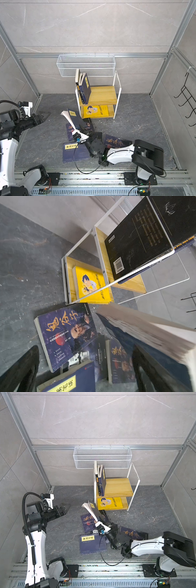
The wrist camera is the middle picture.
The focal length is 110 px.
Determine the lateral and vertical displacement of the end effector required to align it with the dark book @ [96, 354] in the end effector's frame. Tell me briefly. Answer: Adjust 4.1 cm to the right and 31.7 cm down.
Is the gripper going to be short of the dark book @ [96, 354] even after moving 50 cm in the direction it points? Return a boolean. Answer: false
